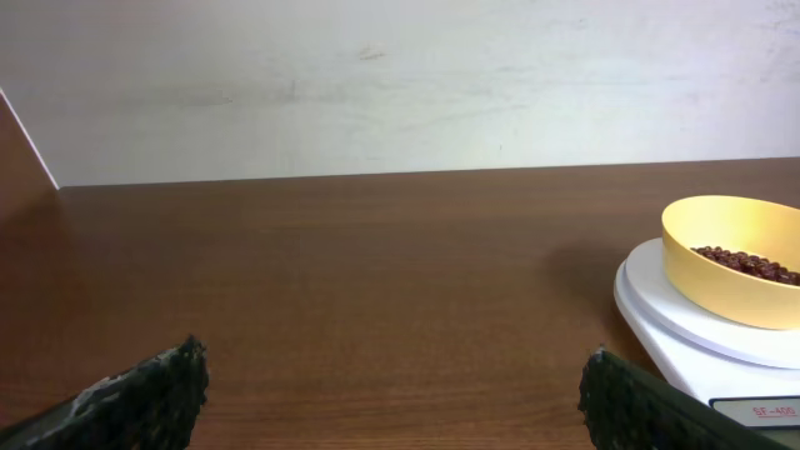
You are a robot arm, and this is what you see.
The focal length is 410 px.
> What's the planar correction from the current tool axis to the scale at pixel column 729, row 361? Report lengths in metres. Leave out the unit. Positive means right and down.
(0.217, 0.124)
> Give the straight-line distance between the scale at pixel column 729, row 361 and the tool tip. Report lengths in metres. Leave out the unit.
0.280
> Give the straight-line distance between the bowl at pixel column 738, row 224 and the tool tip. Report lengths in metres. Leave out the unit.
0.366
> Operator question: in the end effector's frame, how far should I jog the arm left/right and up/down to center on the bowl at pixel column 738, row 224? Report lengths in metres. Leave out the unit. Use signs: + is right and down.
(0.278, 0.072)
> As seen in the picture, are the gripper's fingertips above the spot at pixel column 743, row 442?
yes
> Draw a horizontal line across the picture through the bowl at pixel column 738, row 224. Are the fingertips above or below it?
below
